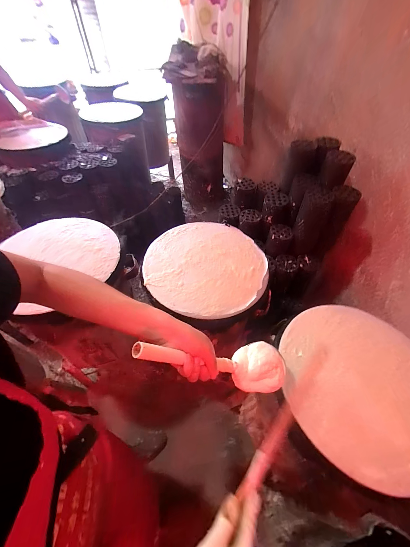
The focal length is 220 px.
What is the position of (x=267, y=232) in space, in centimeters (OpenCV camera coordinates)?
(28.5, -18.7, 101.5)

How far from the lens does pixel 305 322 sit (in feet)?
1.912

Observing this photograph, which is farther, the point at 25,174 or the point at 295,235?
the point at 25,174

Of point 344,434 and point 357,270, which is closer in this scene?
point 344,434

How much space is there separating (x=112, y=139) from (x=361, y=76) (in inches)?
51.92

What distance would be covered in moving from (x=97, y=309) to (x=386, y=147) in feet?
3.879

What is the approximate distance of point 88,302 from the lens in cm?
32.8

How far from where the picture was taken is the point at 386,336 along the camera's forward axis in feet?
1.888

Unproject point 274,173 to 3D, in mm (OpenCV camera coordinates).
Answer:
(551, -789, 1769)

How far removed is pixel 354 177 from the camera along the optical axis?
1017mm

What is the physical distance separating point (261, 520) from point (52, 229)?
1118 mm

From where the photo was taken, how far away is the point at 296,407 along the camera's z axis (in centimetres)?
45.4

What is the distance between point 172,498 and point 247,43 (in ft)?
8.837

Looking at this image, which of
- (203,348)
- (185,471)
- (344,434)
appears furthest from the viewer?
(185,471)

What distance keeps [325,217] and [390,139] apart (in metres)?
0.412

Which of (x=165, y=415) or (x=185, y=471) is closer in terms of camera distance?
(x=185, y=471)

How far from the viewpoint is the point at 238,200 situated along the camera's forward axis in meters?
1.074

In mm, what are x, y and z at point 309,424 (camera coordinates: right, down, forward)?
(205, 298, 440)

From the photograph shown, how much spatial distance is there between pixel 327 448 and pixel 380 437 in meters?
0.114

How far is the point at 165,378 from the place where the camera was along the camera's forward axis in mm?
1262

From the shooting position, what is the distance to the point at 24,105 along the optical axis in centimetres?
135.4

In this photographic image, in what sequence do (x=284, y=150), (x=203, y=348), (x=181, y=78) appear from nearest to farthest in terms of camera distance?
1. (x=203, y=348)
2. (x=181, y=78)
3. (x=284, y=150)

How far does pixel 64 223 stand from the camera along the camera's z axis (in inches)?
30.80
